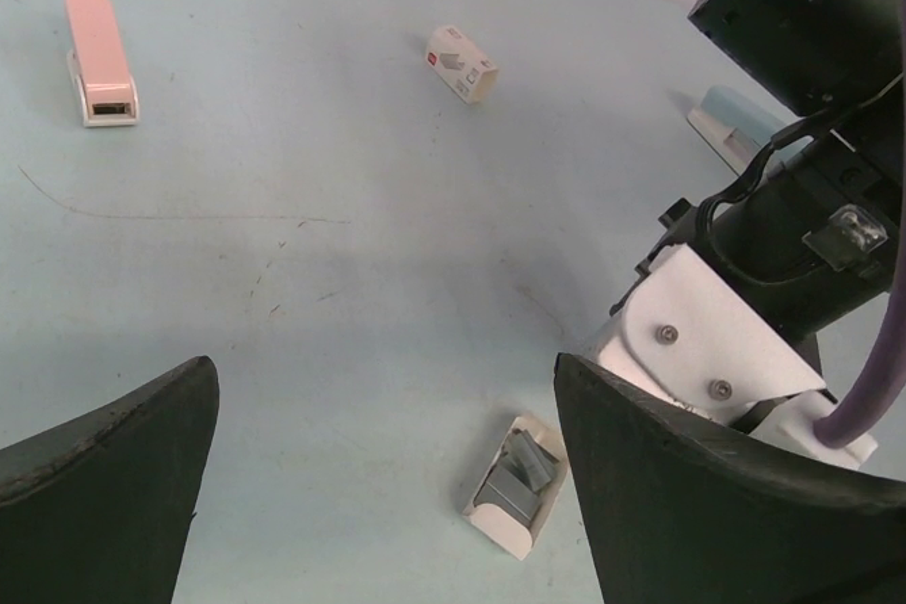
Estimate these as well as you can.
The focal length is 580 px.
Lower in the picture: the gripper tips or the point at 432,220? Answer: the gripper tips
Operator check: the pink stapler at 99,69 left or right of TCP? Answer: left
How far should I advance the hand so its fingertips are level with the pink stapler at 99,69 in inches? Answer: 7.6 inches
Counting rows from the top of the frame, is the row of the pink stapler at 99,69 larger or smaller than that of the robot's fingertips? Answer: smaller
